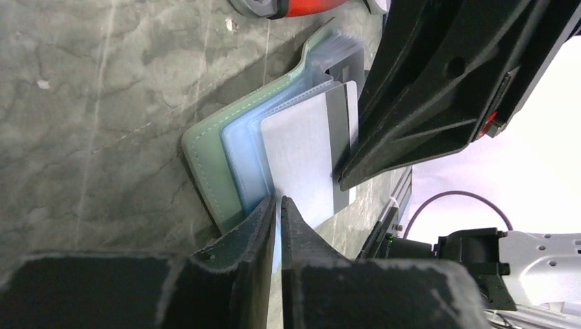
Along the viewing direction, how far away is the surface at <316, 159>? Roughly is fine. Around 15cm
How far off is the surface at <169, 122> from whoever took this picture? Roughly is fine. Around 10cm
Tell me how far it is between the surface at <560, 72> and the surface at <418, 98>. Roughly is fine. Around 51cm
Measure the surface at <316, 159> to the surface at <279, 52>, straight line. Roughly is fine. Around 6cm
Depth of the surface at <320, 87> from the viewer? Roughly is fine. Around 14cm
